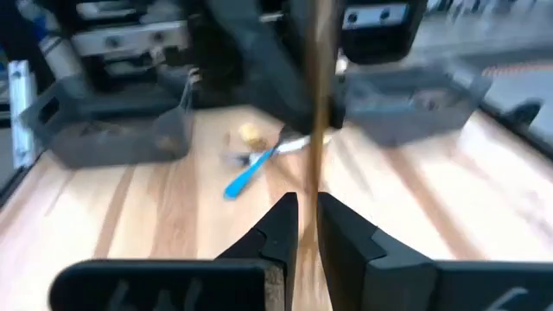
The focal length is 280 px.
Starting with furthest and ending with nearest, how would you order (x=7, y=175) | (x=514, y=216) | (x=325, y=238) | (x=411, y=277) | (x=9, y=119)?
(x=9, y=119) > (x=7, y=175) > (x=514, y=216) > (x=325, y=238) > (x=411, y=277)

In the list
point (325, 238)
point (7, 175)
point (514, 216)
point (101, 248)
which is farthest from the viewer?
point (7, 175)

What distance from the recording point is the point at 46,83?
0.414 m

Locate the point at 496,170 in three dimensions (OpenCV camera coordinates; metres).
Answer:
(0.303, 0.020, 0.391)

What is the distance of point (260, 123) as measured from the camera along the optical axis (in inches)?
19.02

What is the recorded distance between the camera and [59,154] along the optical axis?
1.220 ft

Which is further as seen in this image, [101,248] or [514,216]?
[514,216]

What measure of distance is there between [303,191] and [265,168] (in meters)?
0.068

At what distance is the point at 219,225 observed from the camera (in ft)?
1.055

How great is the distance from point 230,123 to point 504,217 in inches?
15.88

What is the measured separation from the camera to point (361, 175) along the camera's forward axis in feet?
1.260

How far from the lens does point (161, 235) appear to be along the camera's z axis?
1.017 ft

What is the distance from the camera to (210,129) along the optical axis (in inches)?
18.43

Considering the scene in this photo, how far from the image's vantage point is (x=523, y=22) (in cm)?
352.7

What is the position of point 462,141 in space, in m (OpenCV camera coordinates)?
(0.289, -0.024, 0.443)

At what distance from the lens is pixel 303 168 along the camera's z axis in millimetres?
395

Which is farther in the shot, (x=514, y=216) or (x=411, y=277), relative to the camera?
(x=514, y=216)

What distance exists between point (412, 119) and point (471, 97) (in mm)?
112

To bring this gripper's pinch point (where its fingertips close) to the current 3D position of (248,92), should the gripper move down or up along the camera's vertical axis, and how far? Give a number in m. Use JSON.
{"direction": "up", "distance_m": 0.048}

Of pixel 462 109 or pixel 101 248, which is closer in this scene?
pixel 101 248

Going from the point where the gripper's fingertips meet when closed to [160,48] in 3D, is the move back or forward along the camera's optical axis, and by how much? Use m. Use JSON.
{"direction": "forward", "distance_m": 0.035}

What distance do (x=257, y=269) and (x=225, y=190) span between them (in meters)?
0.332

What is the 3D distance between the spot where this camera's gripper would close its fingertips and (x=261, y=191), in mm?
256

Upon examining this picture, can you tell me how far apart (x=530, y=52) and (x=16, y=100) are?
415.3 cm

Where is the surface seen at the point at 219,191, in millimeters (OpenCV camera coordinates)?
(-79, 45, 361)

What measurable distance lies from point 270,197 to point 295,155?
0.090 metres

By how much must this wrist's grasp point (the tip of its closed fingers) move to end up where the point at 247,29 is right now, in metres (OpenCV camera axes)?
(-0.024, -0.068, 0.001)
